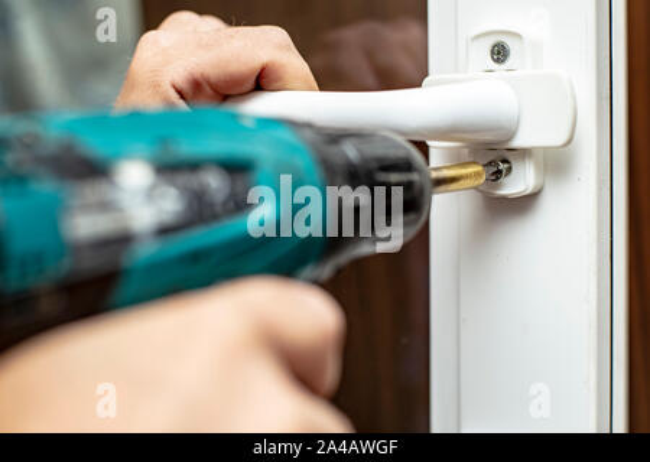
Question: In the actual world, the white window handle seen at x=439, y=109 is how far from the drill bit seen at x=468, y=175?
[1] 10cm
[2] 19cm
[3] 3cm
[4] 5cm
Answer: [3]

